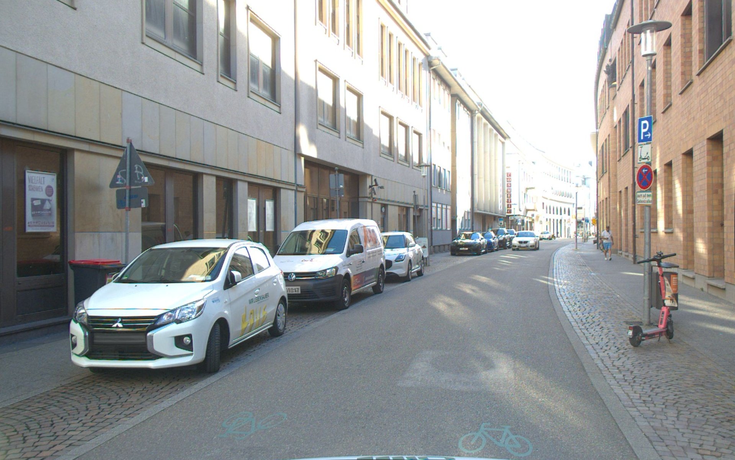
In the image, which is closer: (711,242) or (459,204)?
(711,242)

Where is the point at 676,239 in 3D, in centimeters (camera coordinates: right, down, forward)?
(925, 37, 1887)

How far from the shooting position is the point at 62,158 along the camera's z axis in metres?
9.92

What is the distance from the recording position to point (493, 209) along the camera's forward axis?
6526cm

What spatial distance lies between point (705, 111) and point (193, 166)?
12237 mm

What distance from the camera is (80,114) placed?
391 inches

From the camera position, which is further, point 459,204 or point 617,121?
point 459,204

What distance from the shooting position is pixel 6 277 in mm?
8657

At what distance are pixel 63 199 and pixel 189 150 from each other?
3.88 meters

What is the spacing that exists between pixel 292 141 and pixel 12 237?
11.5 m

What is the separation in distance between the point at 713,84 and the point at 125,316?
13.7 meters

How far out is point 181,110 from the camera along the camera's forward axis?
42.6 ft

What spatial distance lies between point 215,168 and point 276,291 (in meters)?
6.07

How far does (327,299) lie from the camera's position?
473 inches

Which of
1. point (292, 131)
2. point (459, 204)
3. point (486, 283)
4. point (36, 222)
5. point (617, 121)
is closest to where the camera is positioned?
point (36, 222)

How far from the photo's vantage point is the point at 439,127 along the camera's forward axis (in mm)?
41856

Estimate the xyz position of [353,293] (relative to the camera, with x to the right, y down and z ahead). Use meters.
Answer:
(-0.43, 1.34, 12.99)

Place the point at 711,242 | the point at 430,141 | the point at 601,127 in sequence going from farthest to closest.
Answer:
the point at 601,127, the point at 430,141, the point at 711,242

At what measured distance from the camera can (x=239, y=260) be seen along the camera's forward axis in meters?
8.78

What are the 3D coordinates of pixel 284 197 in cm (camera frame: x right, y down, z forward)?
(-272, -82, 1887)

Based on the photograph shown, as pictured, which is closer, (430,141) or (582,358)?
(582,358)

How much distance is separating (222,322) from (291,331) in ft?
8.59

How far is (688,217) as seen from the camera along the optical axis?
57.7 ft
